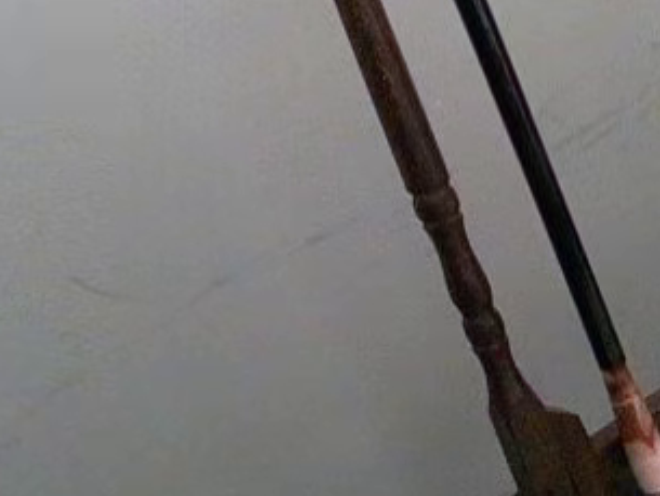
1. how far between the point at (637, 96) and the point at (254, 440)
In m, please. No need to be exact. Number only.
0.26
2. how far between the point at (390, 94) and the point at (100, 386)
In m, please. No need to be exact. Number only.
0.23
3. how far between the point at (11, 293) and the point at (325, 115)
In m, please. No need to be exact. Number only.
0.15
